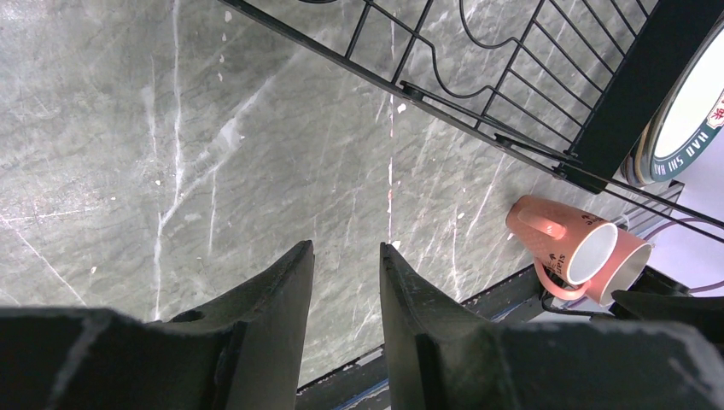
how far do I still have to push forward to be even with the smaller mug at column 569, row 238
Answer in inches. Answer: Around 4.4in forward.
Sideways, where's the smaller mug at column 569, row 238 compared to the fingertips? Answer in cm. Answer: 19.5cm to the right, more or less.
